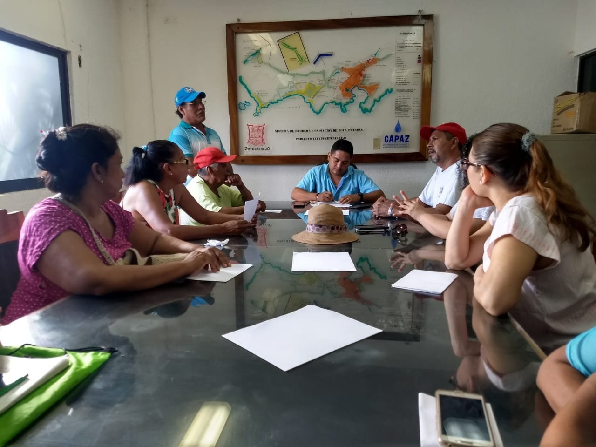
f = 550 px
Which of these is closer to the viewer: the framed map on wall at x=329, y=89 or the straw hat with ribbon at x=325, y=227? the straw hat with ribbon
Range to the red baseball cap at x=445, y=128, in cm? 356.5 centimetres
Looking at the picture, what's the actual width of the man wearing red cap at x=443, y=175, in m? 0.412 metres
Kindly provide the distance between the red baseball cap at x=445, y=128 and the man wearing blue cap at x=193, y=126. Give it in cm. 171.8 centimetres
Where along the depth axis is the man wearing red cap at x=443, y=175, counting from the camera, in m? 3.604 metres
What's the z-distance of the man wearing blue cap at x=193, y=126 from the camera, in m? 3.870 metres
